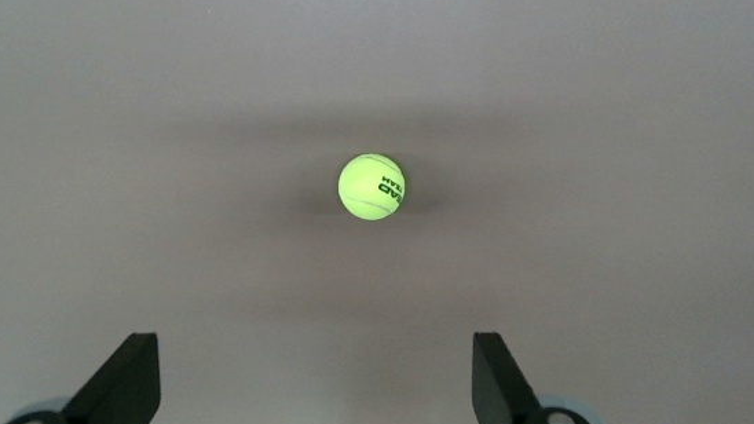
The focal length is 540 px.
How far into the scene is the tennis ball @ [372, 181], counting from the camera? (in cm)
Roughly 47 cm

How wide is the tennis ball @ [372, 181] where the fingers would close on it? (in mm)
Roughly 60 mm

